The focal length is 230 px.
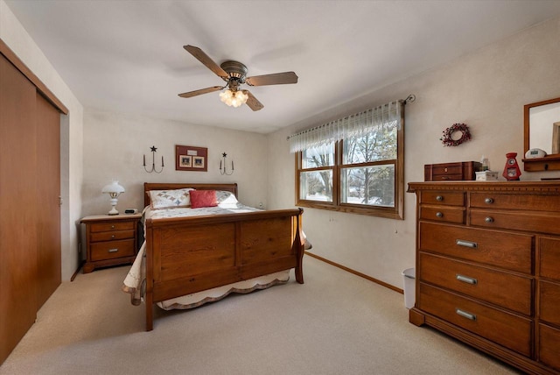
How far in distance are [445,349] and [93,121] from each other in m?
5.06

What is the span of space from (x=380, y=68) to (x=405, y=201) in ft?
4.64

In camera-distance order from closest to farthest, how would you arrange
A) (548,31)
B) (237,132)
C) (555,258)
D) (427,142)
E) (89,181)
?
(555,258), (548,31), (427,142), (89,181), (237,132)

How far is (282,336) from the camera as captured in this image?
1821 millimetres

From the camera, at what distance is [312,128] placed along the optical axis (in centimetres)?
380

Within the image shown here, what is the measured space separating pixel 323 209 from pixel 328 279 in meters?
1.11

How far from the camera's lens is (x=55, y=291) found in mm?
2527

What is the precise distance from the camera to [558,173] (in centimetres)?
161

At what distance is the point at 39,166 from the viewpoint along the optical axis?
221cm

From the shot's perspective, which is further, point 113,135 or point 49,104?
point 113,135

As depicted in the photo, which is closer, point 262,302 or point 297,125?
point 262,302

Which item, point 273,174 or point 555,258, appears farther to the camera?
point 273,174

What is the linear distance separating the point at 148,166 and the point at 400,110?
3.93 m

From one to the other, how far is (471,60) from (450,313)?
2.14 metres

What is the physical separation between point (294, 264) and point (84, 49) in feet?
9.55

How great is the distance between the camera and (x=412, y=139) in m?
2.52

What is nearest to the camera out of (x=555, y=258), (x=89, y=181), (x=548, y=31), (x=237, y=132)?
(x=555, y=258)

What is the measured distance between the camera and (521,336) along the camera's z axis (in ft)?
4.71

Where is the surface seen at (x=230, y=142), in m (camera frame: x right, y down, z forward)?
(-1.03, -0.94, 4.83)

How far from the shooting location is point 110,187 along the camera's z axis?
3396 millimetres

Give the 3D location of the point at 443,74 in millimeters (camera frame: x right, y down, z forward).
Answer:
(1586, -1093, 2260)

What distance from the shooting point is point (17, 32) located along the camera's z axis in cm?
168

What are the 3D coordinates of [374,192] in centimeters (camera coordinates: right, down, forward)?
(122, 6, 302)
